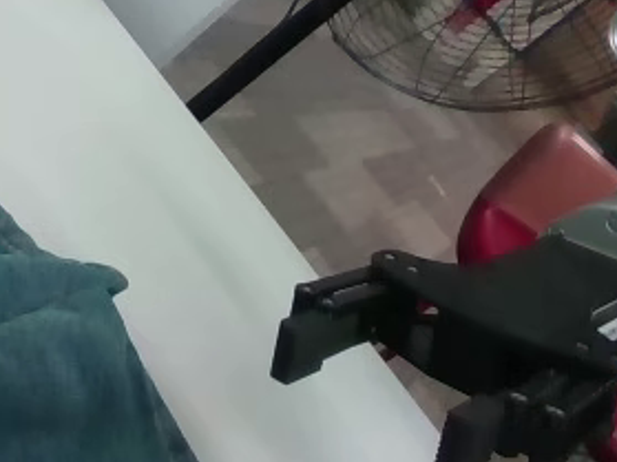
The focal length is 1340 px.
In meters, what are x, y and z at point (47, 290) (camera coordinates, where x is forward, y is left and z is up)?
(0.472, 0.092, -0.022)

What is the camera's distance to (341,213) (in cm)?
300.0

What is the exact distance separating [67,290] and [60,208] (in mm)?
129

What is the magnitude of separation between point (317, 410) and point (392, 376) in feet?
0.508

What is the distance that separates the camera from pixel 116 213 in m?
0.661

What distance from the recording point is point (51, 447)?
445mm

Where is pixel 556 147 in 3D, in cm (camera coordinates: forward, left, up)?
(165.4, -29.1, 10.1)

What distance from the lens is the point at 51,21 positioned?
2.540 ft

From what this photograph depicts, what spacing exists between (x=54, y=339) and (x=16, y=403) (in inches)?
1.28

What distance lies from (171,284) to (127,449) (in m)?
0.177

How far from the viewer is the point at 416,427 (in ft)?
2.706

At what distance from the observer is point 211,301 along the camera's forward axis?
68.5 cm

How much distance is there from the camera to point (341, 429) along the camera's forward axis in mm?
716

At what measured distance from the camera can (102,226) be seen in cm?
63.5

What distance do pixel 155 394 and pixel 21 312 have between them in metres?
0.099

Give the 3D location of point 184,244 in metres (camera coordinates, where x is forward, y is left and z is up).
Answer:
(0.708, 0.065, -0.007)

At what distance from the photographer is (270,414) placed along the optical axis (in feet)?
2.144

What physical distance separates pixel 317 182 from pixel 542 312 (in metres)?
2.541
